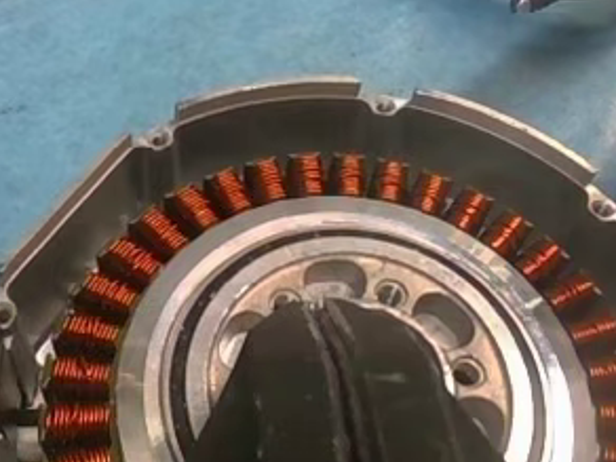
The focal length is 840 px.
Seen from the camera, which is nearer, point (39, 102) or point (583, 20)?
point (39, 102)

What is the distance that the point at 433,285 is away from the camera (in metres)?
0.12

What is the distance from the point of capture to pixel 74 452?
0.10 m

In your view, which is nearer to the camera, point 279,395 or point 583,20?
point 279,395

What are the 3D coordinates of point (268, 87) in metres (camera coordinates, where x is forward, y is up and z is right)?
(0.126, 0.021, -0.006)

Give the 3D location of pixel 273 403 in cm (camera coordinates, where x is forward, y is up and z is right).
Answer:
(6.9, -1.4, -0.3)

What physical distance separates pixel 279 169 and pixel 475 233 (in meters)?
0.03

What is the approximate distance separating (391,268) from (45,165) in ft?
0.25

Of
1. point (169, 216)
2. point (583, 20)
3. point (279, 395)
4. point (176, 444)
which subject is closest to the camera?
point (279, 395)

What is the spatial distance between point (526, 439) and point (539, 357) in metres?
0.01

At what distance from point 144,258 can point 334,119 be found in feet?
0.12

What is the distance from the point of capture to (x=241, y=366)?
3.11 inches

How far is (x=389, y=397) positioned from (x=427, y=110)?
67mm

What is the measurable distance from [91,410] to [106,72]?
0.09m

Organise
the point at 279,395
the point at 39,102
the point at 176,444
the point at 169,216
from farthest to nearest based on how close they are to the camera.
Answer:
the point at 39,102
the point at 169,216
the point at 176,444
the point at 279,395

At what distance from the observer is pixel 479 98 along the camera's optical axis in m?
0.18

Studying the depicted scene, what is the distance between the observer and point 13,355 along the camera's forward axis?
0.10 metres

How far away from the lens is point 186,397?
10.3cm

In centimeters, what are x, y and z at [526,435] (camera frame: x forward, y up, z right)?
(10.6, -2.6, 2.7)

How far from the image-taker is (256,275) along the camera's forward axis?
113mm

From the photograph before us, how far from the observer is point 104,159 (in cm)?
11.6

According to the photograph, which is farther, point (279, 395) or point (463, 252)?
point (463, 252)

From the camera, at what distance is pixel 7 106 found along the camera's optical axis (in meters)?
0.16
